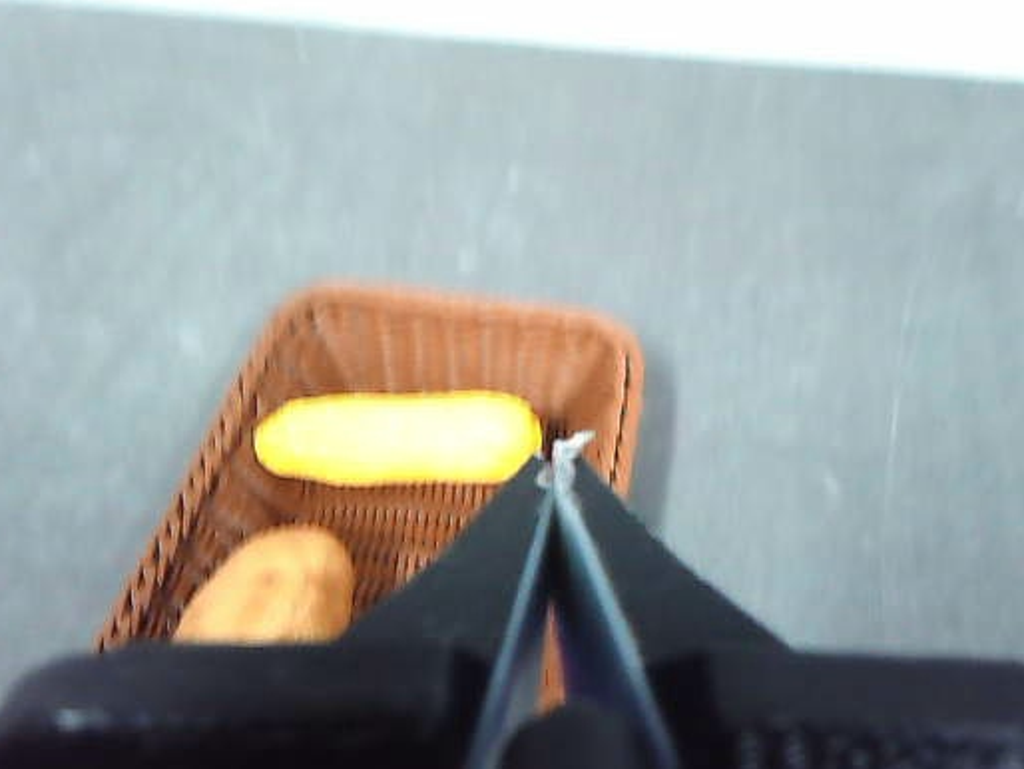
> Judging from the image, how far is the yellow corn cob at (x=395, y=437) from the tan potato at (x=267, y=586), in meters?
0.090
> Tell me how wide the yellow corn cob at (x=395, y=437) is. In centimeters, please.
4.2
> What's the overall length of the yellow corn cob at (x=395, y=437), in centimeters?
13.3
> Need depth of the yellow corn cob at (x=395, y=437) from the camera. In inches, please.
16.5
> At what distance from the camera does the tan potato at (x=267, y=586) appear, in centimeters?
35.1
